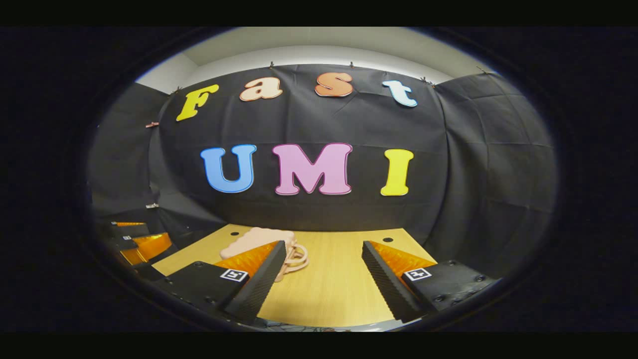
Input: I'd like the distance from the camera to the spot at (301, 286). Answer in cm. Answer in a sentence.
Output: From where the picture was taken, the spot at (301, 286) is about 36.4 cm away.
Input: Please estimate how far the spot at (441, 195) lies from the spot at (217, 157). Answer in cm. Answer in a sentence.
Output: The vector from the spot at (441, 195) to the spot at (217, 157) has a length of 132.3 cm.
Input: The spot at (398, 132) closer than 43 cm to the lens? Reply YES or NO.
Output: NO
